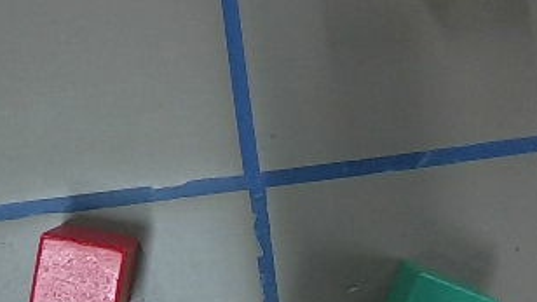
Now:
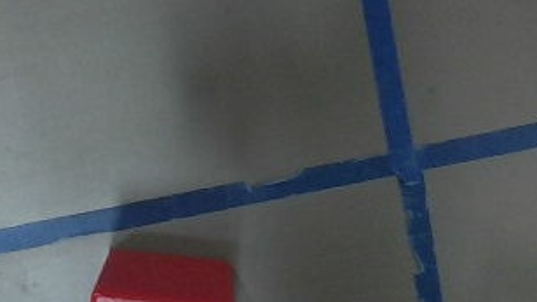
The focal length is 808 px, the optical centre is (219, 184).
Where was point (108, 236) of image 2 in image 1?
[61, 215]
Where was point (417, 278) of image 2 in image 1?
[259, 259]
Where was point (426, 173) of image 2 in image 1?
[267, 190]
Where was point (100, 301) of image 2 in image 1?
[46, 239]
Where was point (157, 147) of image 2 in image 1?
[97, 160]
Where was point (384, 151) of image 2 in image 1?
[241, 172]
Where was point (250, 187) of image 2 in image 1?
[154, 190]
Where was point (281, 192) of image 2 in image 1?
[174, 195]
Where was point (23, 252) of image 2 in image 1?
[5, 221]
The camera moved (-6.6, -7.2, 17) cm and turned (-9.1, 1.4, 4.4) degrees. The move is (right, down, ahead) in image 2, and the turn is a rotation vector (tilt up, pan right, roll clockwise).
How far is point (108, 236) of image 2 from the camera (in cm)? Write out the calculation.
Same point in image 1: (61, 215)
Lens distortion: small
Without the rotation = (61, 215) rotated by (9.1, -1.4, -4.4) degrees = (37, 99)
Parallax in y = 99 - 236 = -137 px
Pixels from centre = 99 - 184 = -85 px
Depth = (focal length × move down - pixels from centre × move ahead) / parallax = (808 × (-7.2) - (-85) × 17) / (-137) = (-5817.6 - (-1445)) / (-137) = -4372.6 / (-137) = 31.9 cm
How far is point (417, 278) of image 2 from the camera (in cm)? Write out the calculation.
Same point in image 1: (259, 259)
Lens distortion: small
Without the rotation = (259, 259) rotated by (9.1, -1.4, -4.4) degrees = (240, 128)
Parallax in x = 240 - 417 = -177 px
Pixels from centre = 240 - 219 = 21 px
Depth = (focal length × move right - pixels from centre × move ahead) / parallax = (808 × (-6.6) - 21 × 17) / (-177) = (-5332.8 - 357) / (-177) = -5689.8 / (-177) = 32.1 cm
